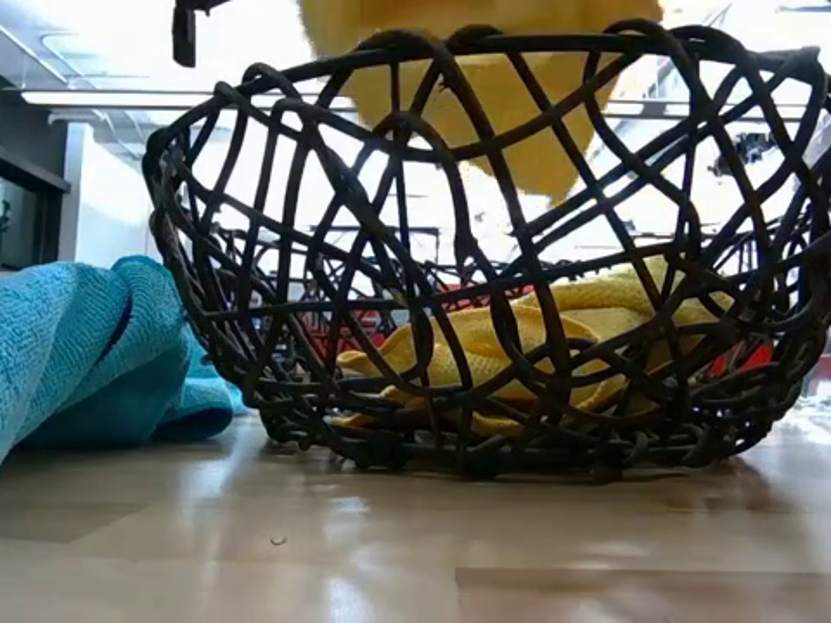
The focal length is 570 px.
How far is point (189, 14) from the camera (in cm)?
52.3
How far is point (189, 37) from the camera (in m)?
0.51
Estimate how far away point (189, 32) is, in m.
0.51
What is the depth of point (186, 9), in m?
0.52
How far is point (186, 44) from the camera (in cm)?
51.8
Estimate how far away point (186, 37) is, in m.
0.51
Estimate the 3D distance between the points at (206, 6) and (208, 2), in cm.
0.3
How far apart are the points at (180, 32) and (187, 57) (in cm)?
2.6
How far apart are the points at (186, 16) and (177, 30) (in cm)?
2.6
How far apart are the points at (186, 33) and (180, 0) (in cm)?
3.0
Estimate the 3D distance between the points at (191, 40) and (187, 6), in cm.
3.2
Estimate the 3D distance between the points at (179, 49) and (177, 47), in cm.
0.2
